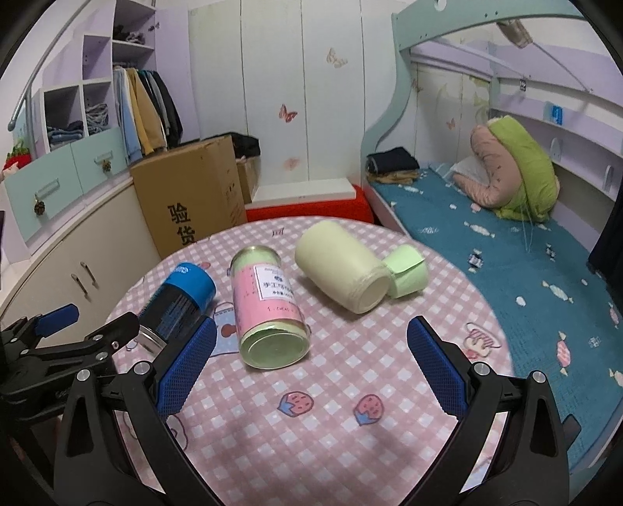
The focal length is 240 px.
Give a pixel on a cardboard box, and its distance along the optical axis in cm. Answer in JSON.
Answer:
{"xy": [191, 199], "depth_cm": 94.2}

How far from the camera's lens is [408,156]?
4.496 ft

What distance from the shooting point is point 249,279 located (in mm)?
239

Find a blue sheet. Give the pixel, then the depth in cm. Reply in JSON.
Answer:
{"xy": [506, 253], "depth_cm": 76.8}

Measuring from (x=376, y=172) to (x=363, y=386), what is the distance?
54.45 inches

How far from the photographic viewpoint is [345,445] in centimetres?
15.0

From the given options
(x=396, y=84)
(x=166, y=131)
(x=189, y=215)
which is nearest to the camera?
(x=189, y=215)

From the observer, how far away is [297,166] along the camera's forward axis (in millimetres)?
1617

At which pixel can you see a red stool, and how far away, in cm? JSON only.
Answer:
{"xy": [308, 208], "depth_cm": 137.9}

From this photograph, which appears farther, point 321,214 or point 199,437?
point 321,214

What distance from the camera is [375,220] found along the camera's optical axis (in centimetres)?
148.1

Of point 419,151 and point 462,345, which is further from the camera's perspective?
point 419,151

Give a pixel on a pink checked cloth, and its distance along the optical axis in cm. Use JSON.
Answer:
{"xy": [331, 389], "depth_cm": 19.9}

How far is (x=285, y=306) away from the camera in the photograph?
0.211 m

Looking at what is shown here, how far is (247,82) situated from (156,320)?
1.594 m

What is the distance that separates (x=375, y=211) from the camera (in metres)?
1.460

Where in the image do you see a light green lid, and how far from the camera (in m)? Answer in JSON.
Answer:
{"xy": [407, 271], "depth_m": 0.258}

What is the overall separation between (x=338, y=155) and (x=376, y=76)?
653 mm

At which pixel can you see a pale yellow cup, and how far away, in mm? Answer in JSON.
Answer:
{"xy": [343, 271], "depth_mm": 252}

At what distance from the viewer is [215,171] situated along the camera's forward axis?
902 millimetres

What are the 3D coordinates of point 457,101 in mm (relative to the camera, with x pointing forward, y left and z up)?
(1312, -1116, 1148)

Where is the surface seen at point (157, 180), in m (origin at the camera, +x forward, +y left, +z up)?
(0.868, 0.682, 0.312)

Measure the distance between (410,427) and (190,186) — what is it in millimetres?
1059
